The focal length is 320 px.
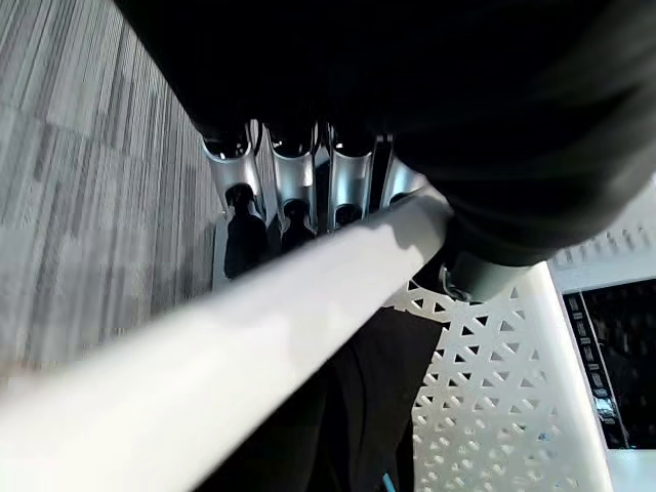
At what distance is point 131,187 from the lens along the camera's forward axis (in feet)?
2.199

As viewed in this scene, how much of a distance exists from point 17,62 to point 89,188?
9.70 inches

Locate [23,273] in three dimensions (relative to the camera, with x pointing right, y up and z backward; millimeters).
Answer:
(-498, -13, -509)

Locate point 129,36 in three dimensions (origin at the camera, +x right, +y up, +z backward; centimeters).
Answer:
(-47.8, 53.4, -74.3)

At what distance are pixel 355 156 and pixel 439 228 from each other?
3.6cm

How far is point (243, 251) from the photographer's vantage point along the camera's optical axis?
0.358 feet

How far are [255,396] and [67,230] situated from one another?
2.271ft

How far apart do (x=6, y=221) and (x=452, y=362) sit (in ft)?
2.246

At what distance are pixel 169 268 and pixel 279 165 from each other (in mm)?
672

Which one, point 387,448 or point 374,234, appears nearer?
point 374,234

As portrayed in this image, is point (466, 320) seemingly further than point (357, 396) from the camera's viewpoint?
Yes

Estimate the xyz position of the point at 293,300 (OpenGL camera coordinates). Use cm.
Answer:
(-0.8, -0.7, -6.6)

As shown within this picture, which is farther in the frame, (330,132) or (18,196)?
(18,196)

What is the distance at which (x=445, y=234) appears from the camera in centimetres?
10.7

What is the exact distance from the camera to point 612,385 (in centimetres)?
29.7

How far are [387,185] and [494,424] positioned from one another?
0.156 metres

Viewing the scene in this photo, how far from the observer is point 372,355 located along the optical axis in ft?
0.420

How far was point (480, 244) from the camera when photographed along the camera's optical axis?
94 mm

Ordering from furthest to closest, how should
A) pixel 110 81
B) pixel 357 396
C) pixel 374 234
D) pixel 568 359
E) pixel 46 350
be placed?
pixel 110 81 > pixel 46 350 > pixel 568 359 > pixel 357 396 > pixel 374 234

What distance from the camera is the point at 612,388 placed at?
0.973 feet

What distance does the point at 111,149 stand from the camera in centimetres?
65.7

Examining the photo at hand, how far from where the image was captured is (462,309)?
16.5 centimetres

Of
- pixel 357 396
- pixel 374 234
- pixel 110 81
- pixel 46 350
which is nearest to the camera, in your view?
pixel 374 234
